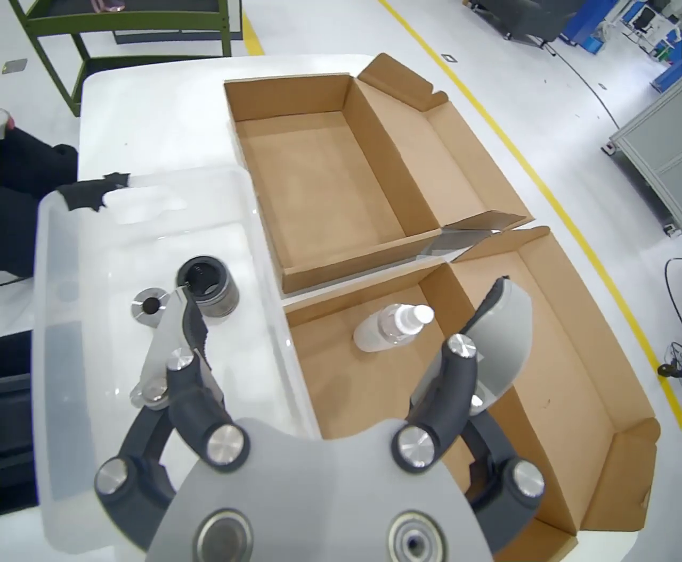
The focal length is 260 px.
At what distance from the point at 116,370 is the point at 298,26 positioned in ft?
7.221

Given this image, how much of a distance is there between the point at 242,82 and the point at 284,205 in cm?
19.5

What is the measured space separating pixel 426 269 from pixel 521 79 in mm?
2763

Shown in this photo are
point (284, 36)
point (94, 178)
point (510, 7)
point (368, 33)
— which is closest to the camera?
point (94, 178)

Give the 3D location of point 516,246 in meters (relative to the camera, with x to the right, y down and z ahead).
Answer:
(0.286, -0.038, 0.383)

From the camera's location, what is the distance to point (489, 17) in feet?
7.960

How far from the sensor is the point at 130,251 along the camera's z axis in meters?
0.314

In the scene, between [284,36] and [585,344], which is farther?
[284,36]

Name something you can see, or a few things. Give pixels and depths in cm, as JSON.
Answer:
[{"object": "bottle", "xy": [392, 327], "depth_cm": 22.0}, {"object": "bin", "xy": [68, 319], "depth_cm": 23.4}]

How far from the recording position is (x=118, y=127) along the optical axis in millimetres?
382

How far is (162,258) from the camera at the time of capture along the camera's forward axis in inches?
12.49

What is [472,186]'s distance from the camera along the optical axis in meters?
0.469

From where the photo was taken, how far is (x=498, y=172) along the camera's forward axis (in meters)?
0.461

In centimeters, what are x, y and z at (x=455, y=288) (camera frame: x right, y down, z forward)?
(14.8, 2.2, 30.3)

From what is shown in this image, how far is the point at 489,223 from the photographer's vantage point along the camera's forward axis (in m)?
0.361

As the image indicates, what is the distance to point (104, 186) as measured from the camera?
238mm

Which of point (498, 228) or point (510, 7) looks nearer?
point (498, 228)

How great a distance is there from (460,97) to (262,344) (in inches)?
81.60
